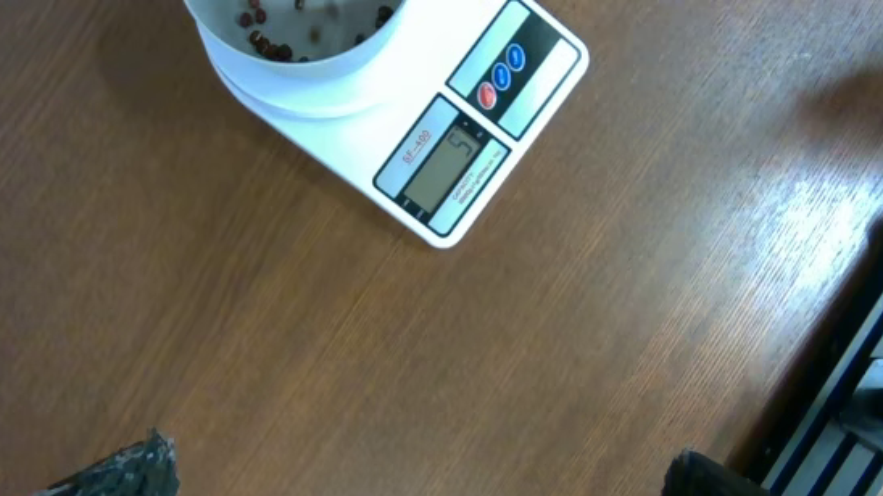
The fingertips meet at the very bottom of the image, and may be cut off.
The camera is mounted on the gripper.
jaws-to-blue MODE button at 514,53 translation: right by 2.0 inches, then up by 2.4 inches, then forward by 10.7 inches
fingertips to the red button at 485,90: 10.5 inches
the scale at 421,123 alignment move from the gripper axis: left by 0.1 inches, then up by 1.0 inches
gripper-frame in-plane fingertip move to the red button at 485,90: right by 1.4 inches, then up by 1.7 inches
